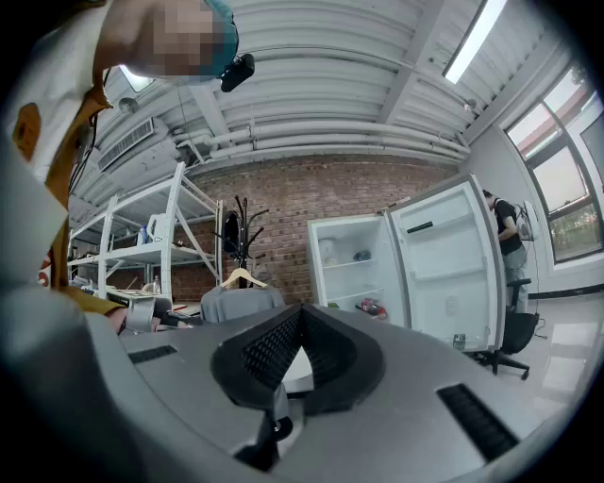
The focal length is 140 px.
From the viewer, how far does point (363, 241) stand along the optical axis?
103.8cm

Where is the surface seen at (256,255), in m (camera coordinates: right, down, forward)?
(-0.418, 0.151, 1.276)

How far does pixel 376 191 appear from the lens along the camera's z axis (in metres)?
1.441

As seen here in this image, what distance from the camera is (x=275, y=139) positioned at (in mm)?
1275

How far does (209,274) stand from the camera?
1256mm

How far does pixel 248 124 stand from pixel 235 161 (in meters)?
0.468

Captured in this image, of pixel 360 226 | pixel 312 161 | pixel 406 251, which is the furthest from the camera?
pixel 312 161

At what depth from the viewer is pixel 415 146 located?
1404 millimetres

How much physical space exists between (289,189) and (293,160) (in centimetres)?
39.1

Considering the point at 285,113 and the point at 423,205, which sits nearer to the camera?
the point at 423,205

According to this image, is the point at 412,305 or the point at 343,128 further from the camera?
the point at 343,128

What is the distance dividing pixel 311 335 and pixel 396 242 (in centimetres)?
78.7

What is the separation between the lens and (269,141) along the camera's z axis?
1.264 meters

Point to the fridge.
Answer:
[355, 264]

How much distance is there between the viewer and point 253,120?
112.4 centimetres

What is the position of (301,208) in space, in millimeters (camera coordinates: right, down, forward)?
(1, -296, 1381)

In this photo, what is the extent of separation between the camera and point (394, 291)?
0.722m

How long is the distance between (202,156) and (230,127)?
1.523 feet
